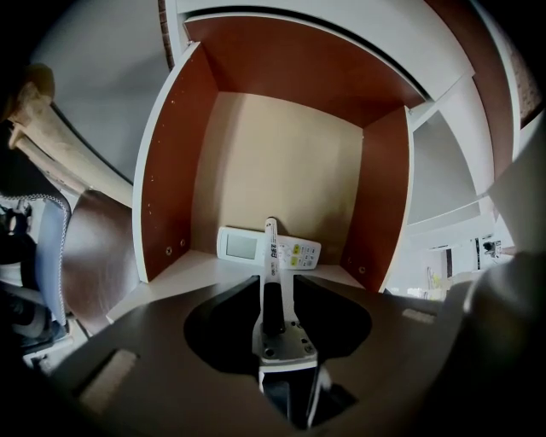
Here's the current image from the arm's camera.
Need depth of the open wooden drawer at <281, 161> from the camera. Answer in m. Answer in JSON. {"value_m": 0.19}
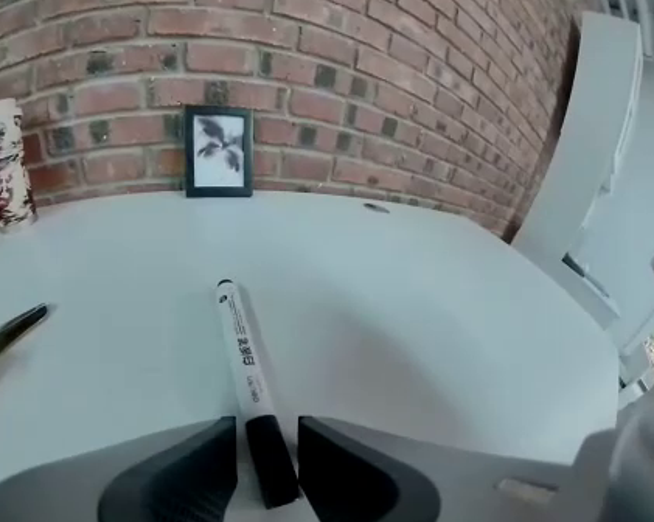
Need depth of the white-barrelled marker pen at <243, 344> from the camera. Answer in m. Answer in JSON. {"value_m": 0.13}
